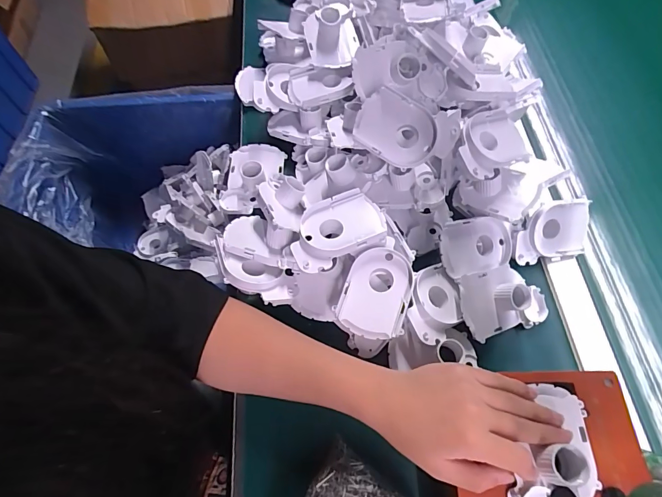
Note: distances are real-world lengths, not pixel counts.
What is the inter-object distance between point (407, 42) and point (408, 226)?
19.8 centimetres

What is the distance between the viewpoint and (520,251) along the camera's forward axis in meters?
0.423

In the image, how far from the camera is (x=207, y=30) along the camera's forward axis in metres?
1.111

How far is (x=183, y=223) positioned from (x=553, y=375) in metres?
0.673

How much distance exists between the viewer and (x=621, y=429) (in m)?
0.292

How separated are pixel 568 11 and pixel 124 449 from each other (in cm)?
135.8

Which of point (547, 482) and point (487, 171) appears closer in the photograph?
point (547, 482)

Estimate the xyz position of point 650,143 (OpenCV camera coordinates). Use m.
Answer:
(0.973, -0.318, 1.114)

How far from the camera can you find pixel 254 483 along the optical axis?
331 millimetres

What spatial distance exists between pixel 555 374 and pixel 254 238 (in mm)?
312

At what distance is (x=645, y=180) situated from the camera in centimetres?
117.1

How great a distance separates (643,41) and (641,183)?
439 mm

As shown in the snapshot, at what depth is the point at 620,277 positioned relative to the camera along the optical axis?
429mm

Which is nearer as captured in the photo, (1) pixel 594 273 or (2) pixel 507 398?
(2) pixel 507 398

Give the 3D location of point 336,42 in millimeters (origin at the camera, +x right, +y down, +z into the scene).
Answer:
(8, -256, 481)

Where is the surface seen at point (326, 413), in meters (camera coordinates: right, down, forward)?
(-0.003, 0.153, 0.353)

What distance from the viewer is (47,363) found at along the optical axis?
198mm

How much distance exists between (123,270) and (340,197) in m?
0.210

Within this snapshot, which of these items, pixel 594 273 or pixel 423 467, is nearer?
pixel 423 467

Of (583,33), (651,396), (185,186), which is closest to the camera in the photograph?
(651,396)

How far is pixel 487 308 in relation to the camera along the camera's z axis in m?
0.387

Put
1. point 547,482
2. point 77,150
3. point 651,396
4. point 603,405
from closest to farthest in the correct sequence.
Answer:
point 547,482, point 603,405, point 651,396, point 77,150

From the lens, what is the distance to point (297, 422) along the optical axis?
35.2 cm
